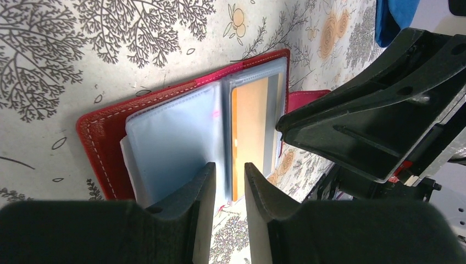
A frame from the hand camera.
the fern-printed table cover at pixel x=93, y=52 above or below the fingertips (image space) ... Above.
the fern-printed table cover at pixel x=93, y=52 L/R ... Left.
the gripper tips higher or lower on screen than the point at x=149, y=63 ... Lower.
